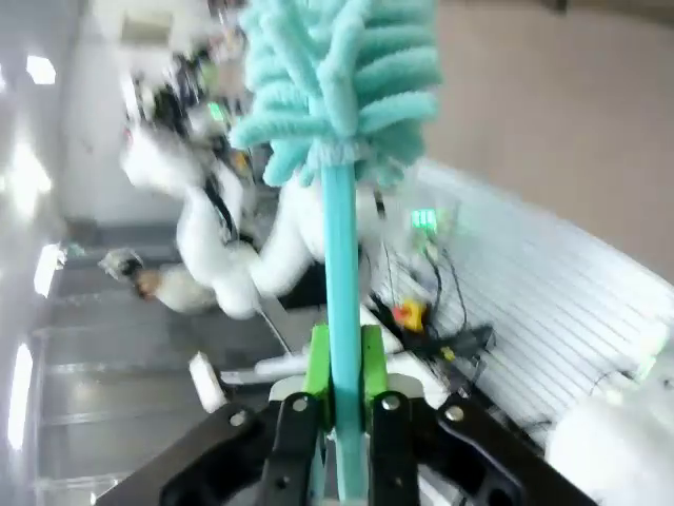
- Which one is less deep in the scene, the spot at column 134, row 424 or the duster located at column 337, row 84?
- The duster located at column 337, row 84.
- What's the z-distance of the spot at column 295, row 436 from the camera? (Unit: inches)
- Approx. 3.5 inches.
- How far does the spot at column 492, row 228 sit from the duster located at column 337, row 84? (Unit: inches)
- Approx. 33.7 inches.
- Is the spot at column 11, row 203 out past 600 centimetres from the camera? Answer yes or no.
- No.
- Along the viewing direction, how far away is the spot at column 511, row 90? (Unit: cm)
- Approx. 63.4 centimetres.
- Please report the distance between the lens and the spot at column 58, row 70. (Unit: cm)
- Approx. 358.6 centimetres.
